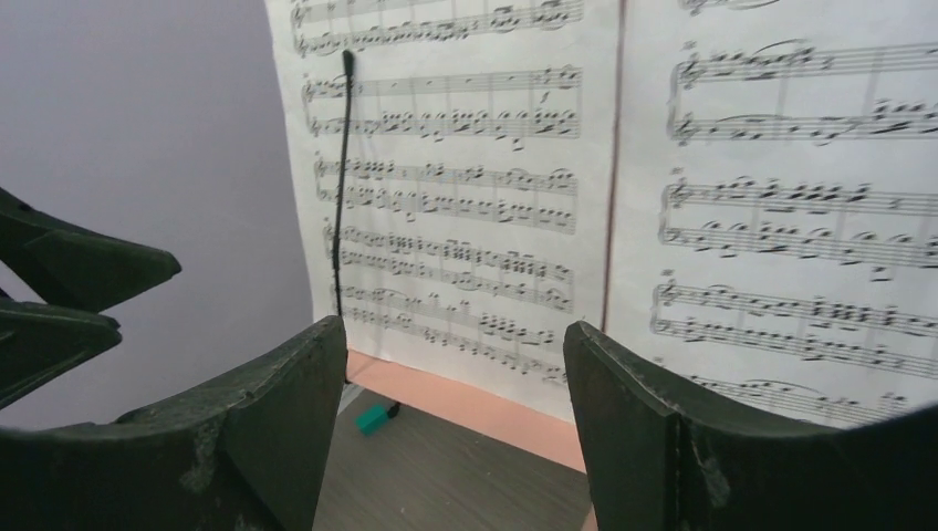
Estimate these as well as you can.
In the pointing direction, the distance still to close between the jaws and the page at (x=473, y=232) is 96 mm.
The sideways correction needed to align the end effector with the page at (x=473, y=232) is 9 mm right.
